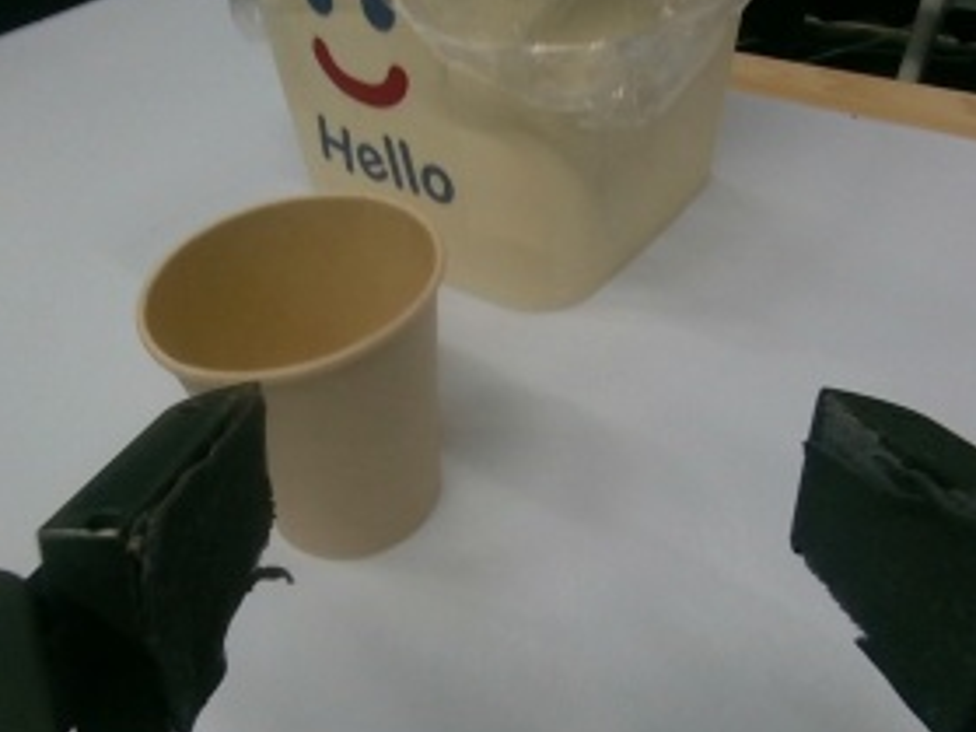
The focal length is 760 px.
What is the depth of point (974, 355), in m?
0.252
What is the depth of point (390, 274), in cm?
21.2
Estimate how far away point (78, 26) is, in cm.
59.3
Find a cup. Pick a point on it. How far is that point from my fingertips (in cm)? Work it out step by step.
Where the fingertips would meet: at (516, 457), depth ≈ 11.2 cm
Cup: at (292, 302), depth ≈ 22.0 cm
Ahead = object depth − fingertip depth = 22.0 − 11.2 = 10.8 cm
Right of the fingertips ≈ -5.6 cm
Down from the fingertips ≈ -3.7 cm
Distance = √(ahead² + right² + down²) = √(10.8² + (-5.6)² + (-3.7)²) = 12.7 cm
